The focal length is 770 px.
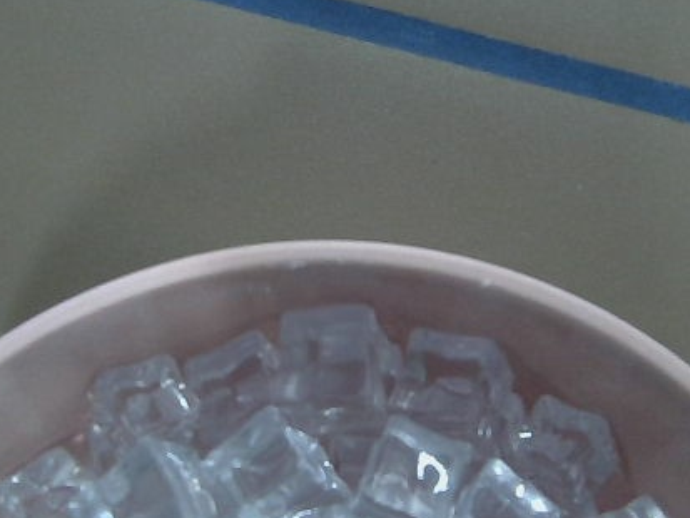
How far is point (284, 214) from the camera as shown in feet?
0.746

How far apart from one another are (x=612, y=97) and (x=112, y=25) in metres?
0.147

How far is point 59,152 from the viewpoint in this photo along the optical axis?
226mm

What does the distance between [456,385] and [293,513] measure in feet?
0.156

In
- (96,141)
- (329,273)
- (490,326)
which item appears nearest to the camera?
(329,273)

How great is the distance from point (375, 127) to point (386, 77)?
0.015m

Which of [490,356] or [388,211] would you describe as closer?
[490,356]

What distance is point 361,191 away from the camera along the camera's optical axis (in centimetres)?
22.8

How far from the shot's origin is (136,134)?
0.743ft

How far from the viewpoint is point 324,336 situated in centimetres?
17.8

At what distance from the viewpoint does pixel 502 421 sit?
0.593 feet

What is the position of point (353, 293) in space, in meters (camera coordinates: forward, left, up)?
(0.162, -0.002, -0.007)

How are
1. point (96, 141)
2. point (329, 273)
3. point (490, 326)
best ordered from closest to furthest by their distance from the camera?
point (329, 273)
point (490, 326)
point (96, 141)

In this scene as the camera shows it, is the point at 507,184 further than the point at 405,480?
Yes

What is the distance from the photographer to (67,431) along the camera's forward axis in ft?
0.586

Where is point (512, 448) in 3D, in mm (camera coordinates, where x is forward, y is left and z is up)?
(180, -39, -45)

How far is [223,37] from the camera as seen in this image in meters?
0.227

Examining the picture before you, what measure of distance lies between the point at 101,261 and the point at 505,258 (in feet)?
0.390

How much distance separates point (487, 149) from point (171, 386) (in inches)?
4.49

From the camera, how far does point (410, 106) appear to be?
8.97 inches

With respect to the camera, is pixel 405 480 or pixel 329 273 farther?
pixel 405 480

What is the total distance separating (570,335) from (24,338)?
0.315 feet

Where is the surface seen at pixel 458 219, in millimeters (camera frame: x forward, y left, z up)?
(228, -34, 12)
